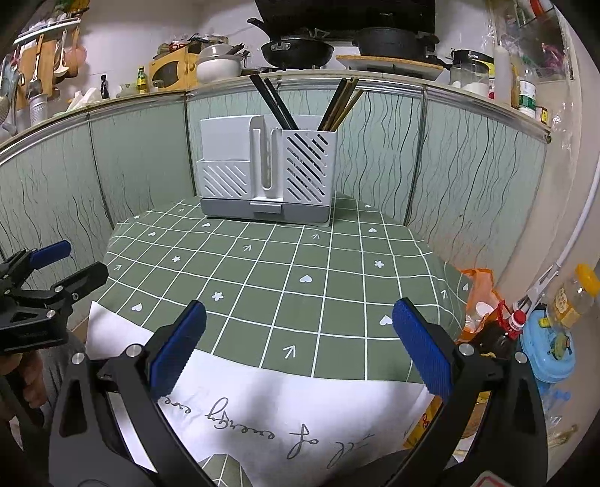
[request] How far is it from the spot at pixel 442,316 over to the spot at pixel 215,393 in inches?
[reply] roughly 10.3 inches
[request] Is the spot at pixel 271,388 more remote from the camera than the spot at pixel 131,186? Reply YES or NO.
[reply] NO
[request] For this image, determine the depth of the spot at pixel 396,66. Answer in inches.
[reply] roughly 24.0 inches
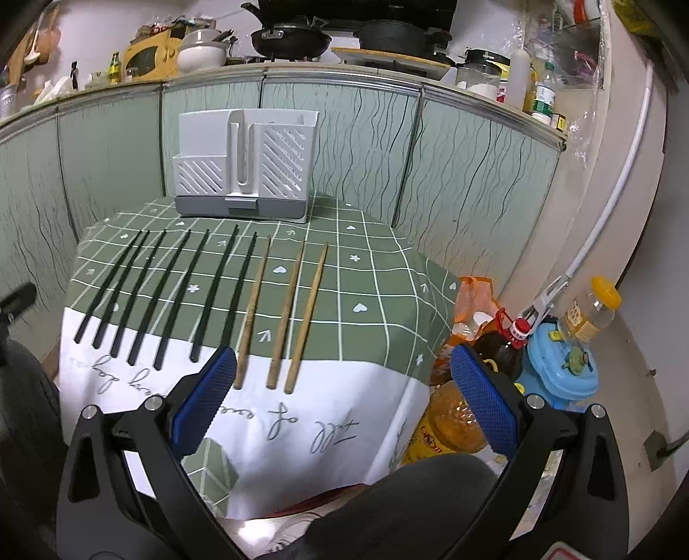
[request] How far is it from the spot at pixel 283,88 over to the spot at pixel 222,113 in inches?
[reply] roughly 15.0 inches
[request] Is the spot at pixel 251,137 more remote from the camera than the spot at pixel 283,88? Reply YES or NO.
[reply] NO
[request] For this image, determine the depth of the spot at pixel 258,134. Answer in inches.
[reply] roughly 13.3 inches
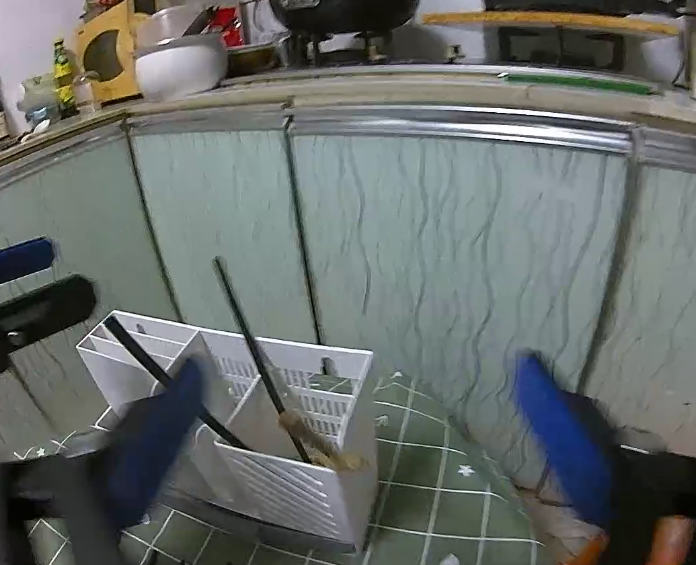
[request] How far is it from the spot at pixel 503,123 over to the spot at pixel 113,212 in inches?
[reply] roughly 30.6 inches
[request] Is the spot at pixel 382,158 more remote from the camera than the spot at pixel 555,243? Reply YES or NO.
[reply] YES
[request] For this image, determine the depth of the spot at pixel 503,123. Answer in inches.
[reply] roughly 15.7 inches
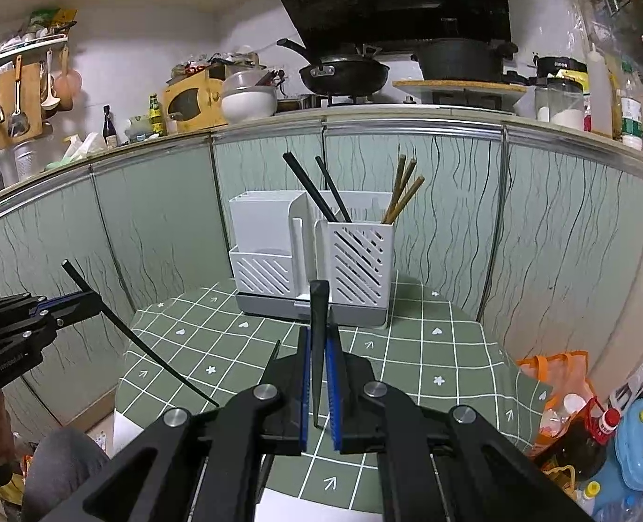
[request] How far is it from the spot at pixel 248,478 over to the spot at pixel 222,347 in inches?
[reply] roughly 14.5 inches
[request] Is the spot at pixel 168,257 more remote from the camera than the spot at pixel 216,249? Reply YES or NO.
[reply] NO
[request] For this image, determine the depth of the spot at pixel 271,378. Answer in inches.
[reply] roughly 3.5 inches
